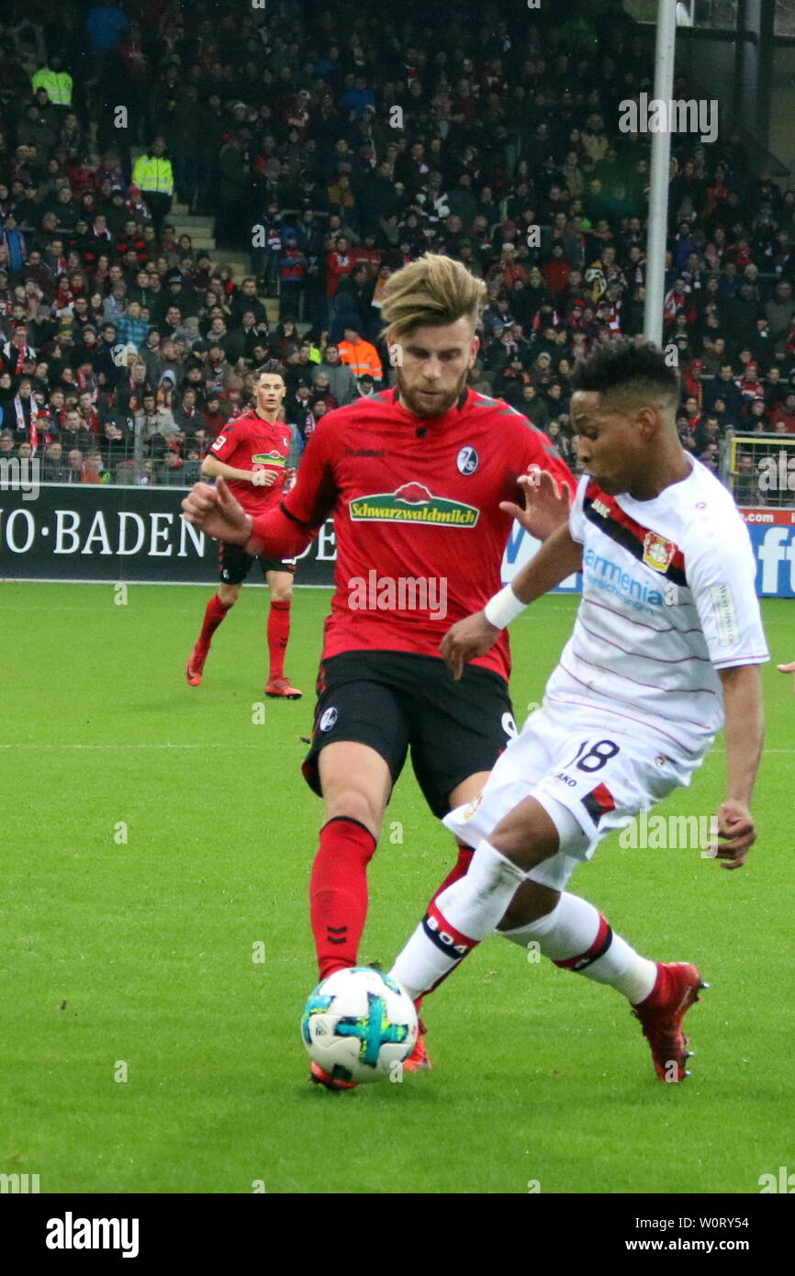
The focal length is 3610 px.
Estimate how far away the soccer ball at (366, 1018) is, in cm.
853.1
